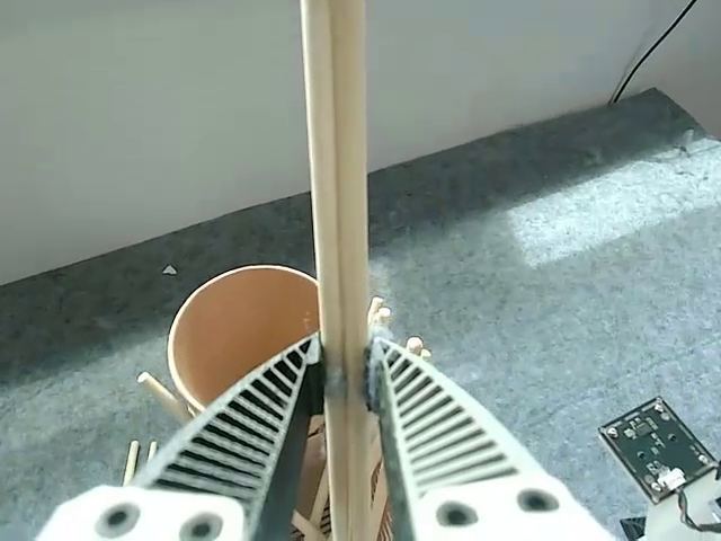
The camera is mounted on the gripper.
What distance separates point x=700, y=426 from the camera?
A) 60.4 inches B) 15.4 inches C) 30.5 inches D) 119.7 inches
B
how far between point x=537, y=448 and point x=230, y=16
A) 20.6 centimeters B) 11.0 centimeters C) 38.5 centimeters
C
